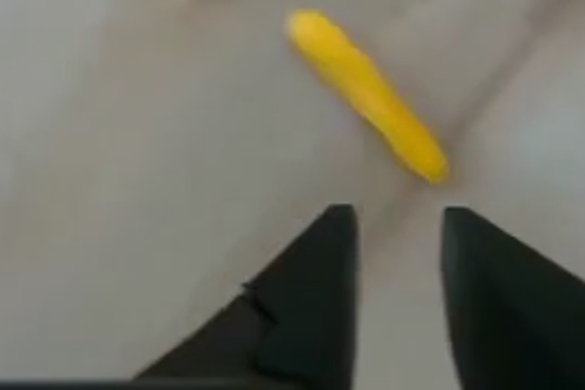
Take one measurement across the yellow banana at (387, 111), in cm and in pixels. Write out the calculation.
Actual span ≈ 6.9 cm
Edge pixels: (295, 14), (447, 175)
Apparent span = √((447 - 295)² + (175 - 14)²) = 221 px
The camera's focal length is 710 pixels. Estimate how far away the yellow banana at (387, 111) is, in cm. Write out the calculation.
Distance from the camera = focal length × actual span / apparent span = 710 × 6.9 / 221 = 22.2 cm
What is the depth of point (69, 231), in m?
0.233
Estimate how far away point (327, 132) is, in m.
0.228
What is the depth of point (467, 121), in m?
0.225
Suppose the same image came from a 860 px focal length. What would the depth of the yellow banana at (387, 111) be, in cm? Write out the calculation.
Distance from the camera = focal length × actual span / apparent span = 860 × 6.9 / 221 = 26.9 cm
